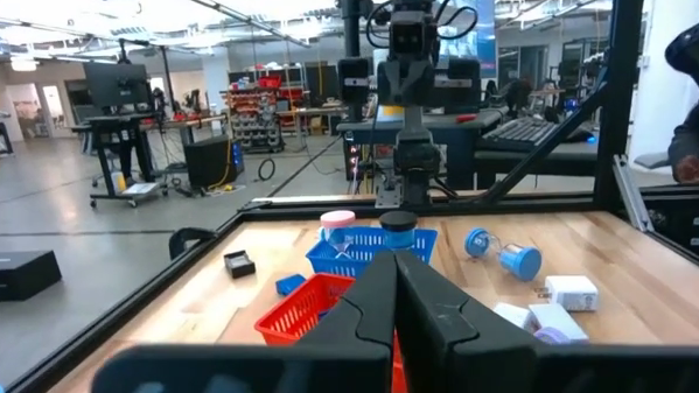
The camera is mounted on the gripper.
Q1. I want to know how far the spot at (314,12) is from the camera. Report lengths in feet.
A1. 15.8

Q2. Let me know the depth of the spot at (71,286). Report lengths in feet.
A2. 8.0

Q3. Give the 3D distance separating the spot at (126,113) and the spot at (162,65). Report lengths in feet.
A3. 4.6

